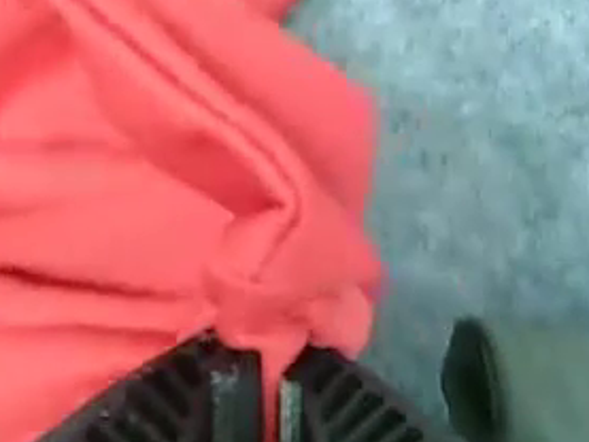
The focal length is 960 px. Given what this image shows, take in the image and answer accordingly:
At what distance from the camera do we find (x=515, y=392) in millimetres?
166

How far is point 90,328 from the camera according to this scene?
16.7cm

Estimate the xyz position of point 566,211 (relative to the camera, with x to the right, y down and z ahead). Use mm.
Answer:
(68, -2, 239)

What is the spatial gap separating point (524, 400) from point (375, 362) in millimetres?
55

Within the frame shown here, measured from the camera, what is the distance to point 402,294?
0.22 meters

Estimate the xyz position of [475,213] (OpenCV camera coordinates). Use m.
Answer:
(0.043, -0.002, 0.230)

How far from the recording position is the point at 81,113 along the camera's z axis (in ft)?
0.55

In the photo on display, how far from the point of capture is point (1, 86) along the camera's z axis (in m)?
0.17

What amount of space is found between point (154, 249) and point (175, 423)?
5.7cm

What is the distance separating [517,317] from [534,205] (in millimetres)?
28

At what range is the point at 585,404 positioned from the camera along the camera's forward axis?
0.573 feet

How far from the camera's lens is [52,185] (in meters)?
0.17

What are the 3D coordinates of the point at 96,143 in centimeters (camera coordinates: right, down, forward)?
(-3.5, -1.4, 16.9)

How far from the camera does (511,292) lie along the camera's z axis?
231mm

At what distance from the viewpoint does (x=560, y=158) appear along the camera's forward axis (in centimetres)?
24.0
